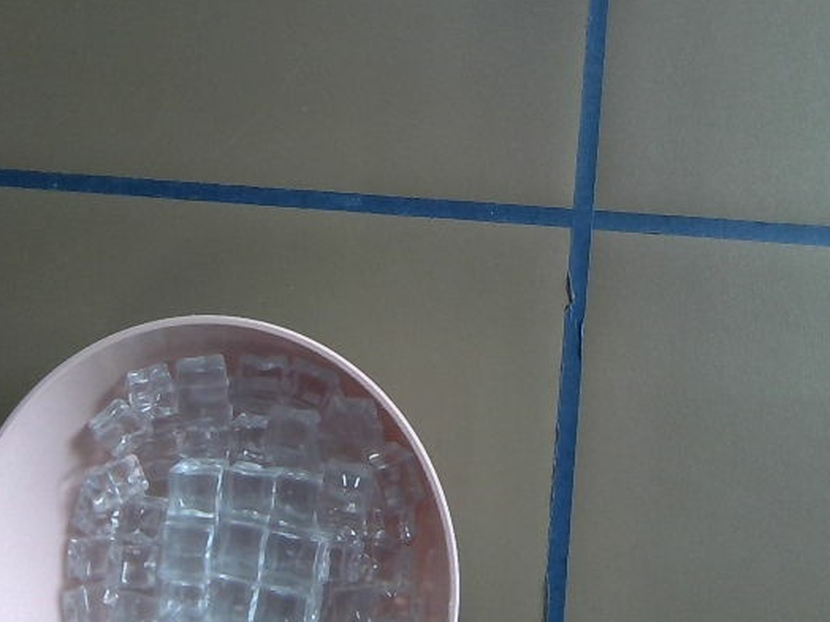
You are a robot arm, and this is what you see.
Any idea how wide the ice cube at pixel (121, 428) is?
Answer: about 0.9 in
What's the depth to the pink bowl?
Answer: about 12.4 in
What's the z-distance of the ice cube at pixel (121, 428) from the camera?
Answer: about 13.3 in
